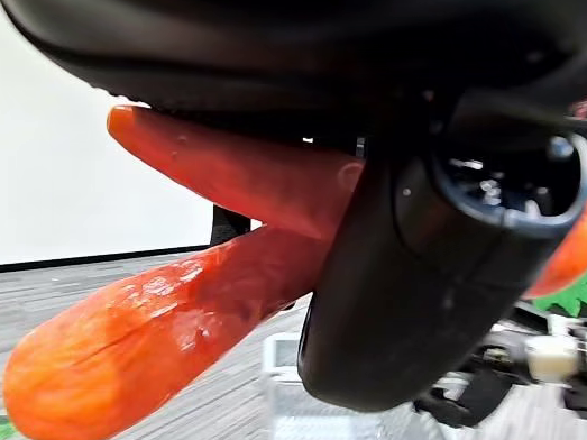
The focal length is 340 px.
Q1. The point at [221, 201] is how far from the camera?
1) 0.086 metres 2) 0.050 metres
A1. 1)

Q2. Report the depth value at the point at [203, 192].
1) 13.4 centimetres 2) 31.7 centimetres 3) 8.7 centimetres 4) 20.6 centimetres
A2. 3)

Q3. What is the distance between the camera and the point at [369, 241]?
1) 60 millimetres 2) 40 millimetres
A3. 1)

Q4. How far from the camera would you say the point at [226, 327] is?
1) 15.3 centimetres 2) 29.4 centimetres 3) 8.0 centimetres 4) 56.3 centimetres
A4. 3)

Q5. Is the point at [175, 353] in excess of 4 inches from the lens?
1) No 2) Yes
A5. 1)

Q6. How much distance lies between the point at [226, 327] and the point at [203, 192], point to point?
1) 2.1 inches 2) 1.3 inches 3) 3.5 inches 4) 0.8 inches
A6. 2)

